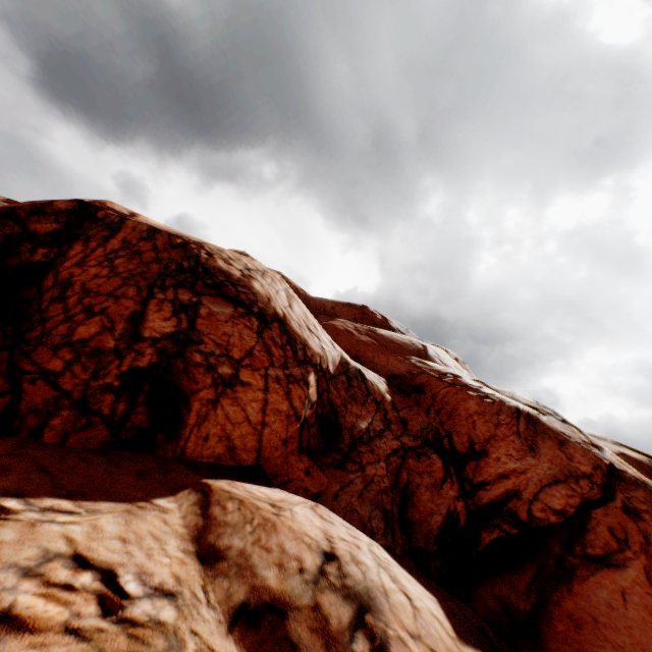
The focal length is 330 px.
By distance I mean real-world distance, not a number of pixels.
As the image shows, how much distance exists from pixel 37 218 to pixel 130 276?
360 cm

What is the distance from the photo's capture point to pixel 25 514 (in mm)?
4496

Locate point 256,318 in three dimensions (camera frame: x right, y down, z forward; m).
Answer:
(-2.01, -0.22, 9.38)

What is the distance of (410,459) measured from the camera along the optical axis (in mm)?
11984

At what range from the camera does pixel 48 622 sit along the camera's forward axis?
3395mm

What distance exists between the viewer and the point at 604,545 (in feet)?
38.8

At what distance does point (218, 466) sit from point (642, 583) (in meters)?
14.9

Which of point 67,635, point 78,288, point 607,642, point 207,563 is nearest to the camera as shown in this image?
point 67,635

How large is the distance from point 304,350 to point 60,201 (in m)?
8.18

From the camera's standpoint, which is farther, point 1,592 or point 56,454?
point 56,454

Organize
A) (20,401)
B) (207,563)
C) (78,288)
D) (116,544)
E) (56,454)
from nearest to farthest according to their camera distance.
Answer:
(116,544) → (207,563) → (56,454) → (20,401) → (78,288)

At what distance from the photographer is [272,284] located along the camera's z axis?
36.9ft

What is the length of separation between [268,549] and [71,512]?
3048 mm

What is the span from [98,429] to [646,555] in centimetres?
1779

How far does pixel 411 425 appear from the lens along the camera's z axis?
13039mm

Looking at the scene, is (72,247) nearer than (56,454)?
No

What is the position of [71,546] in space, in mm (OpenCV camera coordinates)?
(-3375, 2928, 4328)

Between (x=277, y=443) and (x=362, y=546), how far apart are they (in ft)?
11.5

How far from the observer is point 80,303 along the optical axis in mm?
7688

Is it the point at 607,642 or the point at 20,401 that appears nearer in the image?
the point at 20,401

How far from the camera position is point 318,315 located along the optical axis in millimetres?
22688

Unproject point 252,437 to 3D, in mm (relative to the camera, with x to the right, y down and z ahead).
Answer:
(-1945, 2938, 8586)

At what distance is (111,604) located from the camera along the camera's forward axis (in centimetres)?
385
